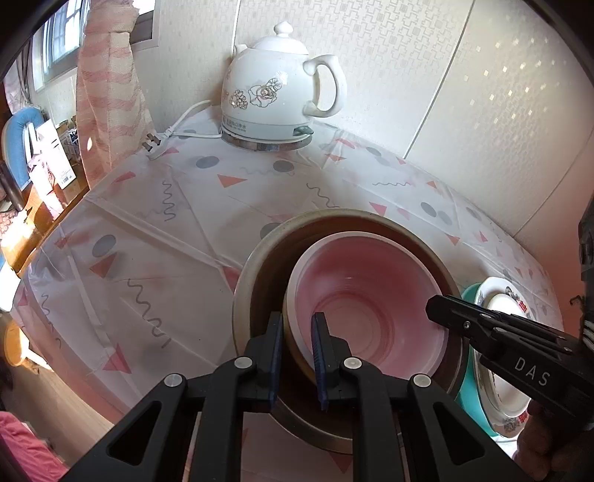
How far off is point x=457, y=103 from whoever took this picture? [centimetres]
26.2 centimetres
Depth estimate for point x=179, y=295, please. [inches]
6.5 inches
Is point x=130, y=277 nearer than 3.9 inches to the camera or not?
no
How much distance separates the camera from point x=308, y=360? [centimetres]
11.1 centimetres
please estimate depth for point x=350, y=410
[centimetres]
6.5 centimetres
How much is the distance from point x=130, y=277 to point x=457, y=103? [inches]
21.3 inches
